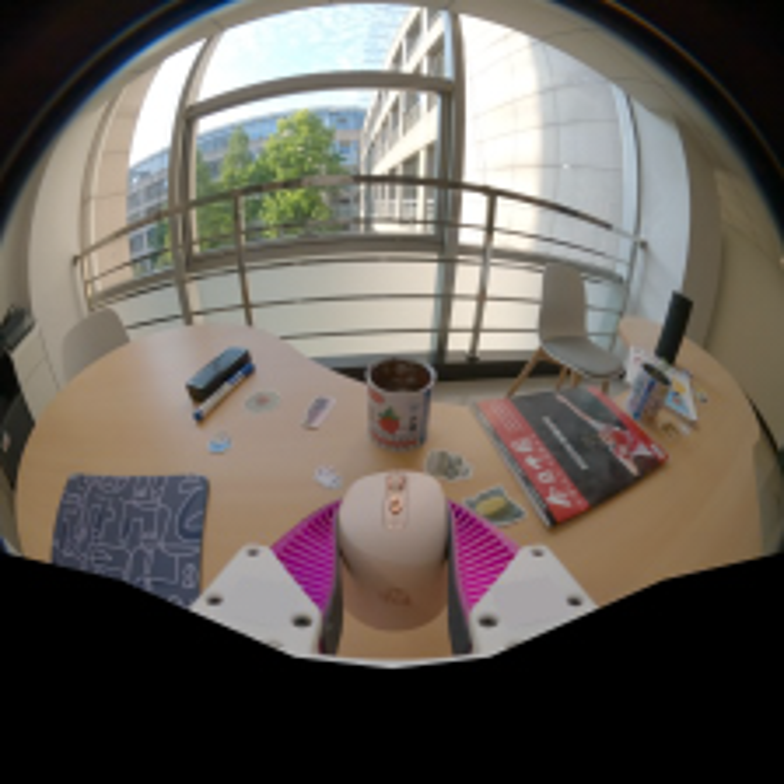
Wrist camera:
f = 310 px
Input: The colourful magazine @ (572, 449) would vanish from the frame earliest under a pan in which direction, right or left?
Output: left
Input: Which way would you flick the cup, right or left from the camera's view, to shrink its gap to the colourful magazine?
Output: right
